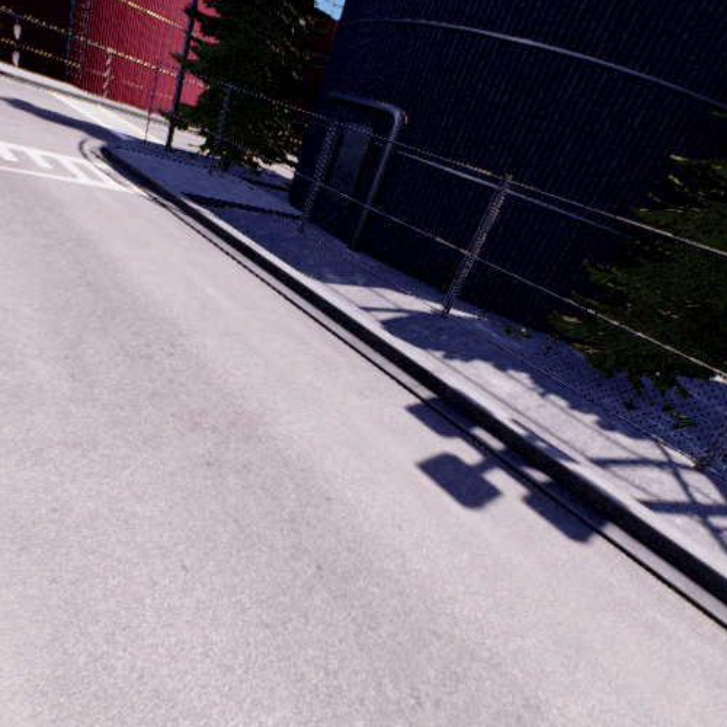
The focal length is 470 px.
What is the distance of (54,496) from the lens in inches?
121

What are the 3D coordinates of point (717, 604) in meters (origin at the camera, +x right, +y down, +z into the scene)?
(3.45, 2.36, 4.93)

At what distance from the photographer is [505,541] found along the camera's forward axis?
4605 millimetres

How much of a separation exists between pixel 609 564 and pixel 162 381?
194 inches

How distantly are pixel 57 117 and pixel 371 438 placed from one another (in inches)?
802

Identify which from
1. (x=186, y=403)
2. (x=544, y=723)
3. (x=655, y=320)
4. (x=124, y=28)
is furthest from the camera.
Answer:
(x=124, y=28)

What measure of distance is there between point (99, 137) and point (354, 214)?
424 inches

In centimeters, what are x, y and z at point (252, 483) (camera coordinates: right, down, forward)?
(-97, 103, 395)

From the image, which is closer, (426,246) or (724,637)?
(724,637)

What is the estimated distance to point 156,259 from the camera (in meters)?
7.74

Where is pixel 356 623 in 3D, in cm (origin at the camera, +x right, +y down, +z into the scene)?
(-6, 176, 319)

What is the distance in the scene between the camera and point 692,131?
36.2 ft

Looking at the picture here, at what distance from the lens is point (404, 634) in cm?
327

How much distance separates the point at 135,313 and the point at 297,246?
7163 millimetres

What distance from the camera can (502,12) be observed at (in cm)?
1116

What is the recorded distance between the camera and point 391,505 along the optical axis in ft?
14.5

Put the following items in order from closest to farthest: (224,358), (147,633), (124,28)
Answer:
(147,633) → (224,358) → (124,28)

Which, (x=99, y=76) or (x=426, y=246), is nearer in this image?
(x=426, y=246)

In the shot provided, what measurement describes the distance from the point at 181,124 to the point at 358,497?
1780 centimetres

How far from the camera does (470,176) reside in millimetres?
12221

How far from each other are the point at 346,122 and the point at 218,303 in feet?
32.8

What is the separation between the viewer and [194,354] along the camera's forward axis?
5457 millimetres

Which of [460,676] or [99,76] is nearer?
[460,676]
